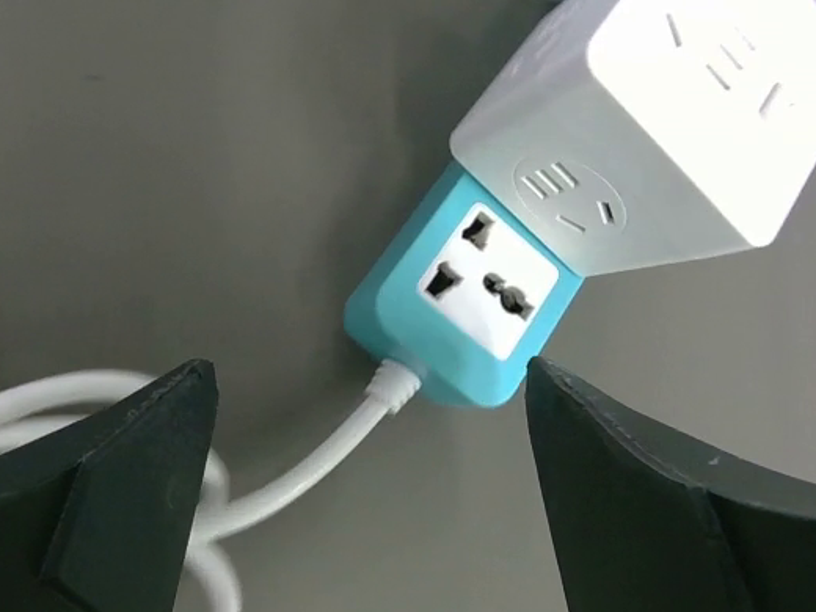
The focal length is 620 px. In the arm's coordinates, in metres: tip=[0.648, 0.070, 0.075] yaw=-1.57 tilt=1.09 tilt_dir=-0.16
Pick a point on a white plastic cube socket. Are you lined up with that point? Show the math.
White plastic cube socket: at (686, 90)
Going straight down, the gripper lands at: (329, 384)
Offset right in the picture: about 0.054 m
Offset up in the picture: about 0.056 m
Picture right, in the arm's axes = (cos(yaw), sin(yaw)) = (cos(-1.57), sin(-1.57)) = (0.001, -1.000)
Picture up, in the arm's axes = (-sin(yaw), cos(yaw)) = (1.000, 0.001)
Move = offset right * picture right + offset up * picture up = 0.054 * (0.001, -1.000) + 0.056 * (1.000, 0.001) = (0.056, -0.054) m
New position = tip + move = (0.648, 0.070) + (0.056, -0.054) = (0.704, 0.016) m
Length of the move = sqrt(0.056^2 + (-0.054)^2) = 0.078 m
Lined up (within 0.02 m)? 0.078 >= 0.02, so no
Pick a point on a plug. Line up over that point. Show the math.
Plug: at (466, 295)
Going straight down, the gripper lands at: (329, 384)
Offset right in the picture: about 0.033 m
Offset up in the picture: about 0.024 m
Picture right, in the arm's axes = (cos(yaw), sin(yaw)) = (cos(-1.57), sin(-1.57)) = (0.001, -1.000)
Picture up, in the arm's axes = (-sin(yaw), cos(yaw)) = (1.000, 0.001)
Move = offset right * picture right + offset up * picture up = 0.033 * (0.001, -1.000) + 0.024 * (1.000, 0.001) = (0.024, -0.033) m
New position = tip + move = (0.648, 0.070) + (0.024, -0.033) = (0.672, 0.037) m
Length of the move = sqrt(0.024^2 + (-0.033)^2) = 0.041 m
Already lined up (within 0.02 m)? 0.041 >= 0.02, so no
